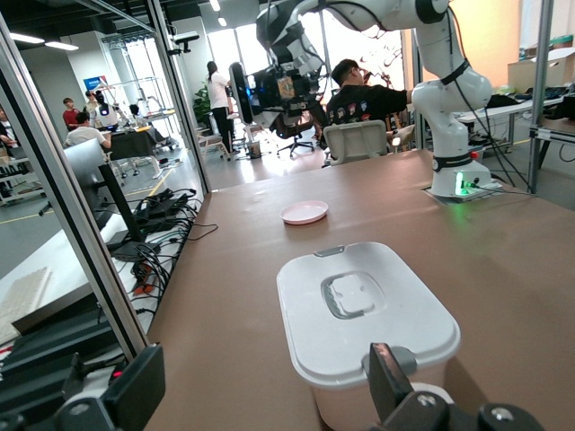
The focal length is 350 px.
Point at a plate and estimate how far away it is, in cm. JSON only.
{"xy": [308, 211], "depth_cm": 130.4}
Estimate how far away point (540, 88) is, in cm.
175.8
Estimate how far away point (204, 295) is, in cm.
94.2
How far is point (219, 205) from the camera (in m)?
1.64
